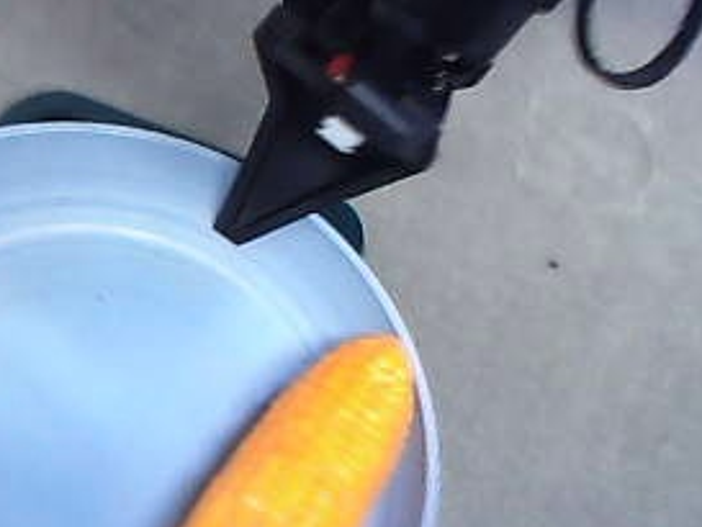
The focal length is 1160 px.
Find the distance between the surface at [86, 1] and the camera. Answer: 56 centimeters
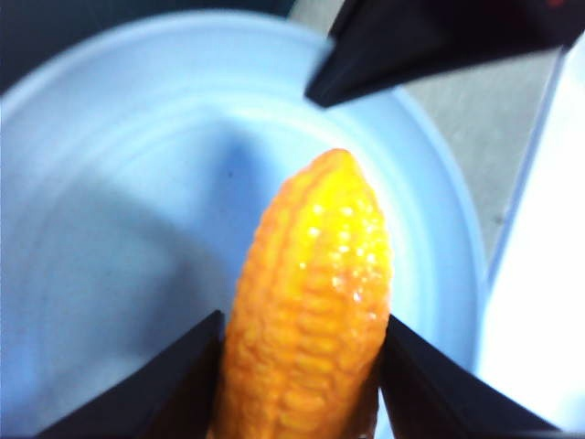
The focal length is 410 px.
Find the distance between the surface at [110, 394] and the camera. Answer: 8 centimeters
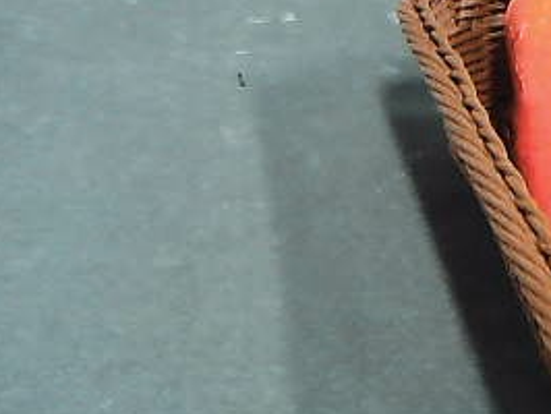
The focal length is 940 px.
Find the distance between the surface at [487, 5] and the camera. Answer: 42 centimeters
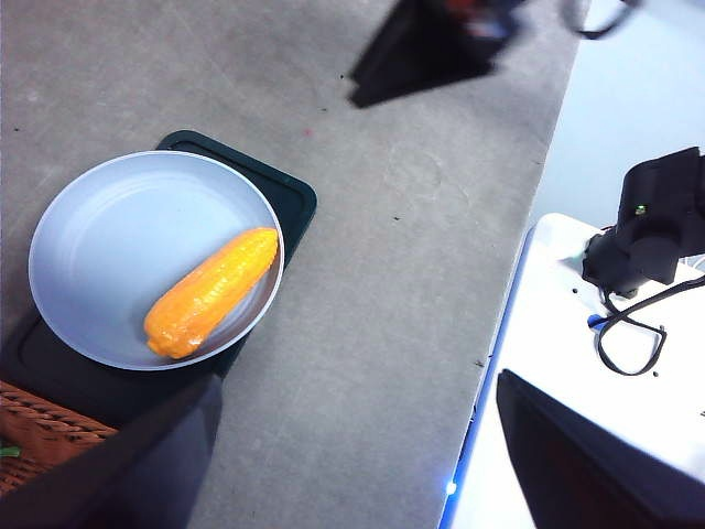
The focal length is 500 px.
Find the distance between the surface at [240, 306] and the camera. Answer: 43 centimeters
